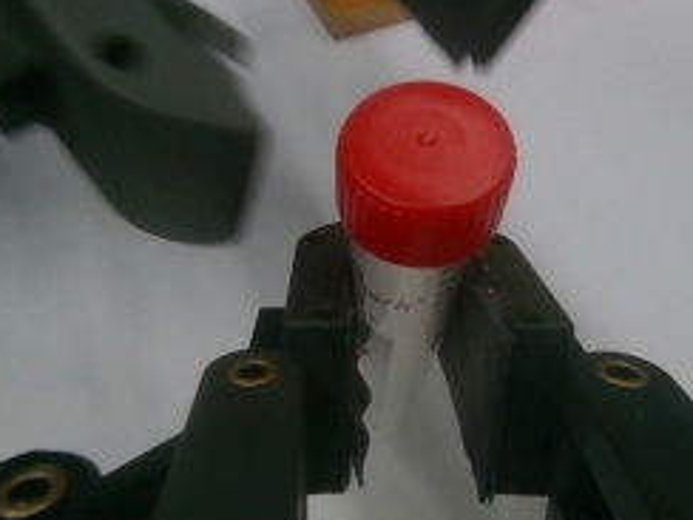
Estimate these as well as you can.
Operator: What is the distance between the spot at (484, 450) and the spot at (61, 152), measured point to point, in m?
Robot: 0.258 m.
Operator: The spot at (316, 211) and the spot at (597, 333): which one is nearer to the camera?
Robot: The spot at (597, 333).
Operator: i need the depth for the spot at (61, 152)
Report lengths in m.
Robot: 0.279 m.
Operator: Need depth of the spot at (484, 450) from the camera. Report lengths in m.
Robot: 0.082 m.
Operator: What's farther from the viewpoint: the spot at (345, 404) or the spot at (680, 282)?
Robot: The spot at (680, 282).
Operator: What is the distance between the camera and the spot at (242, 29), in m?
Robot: 0.327 m.
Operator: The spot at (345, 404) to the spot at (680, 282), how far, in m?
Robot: 0.199 m.
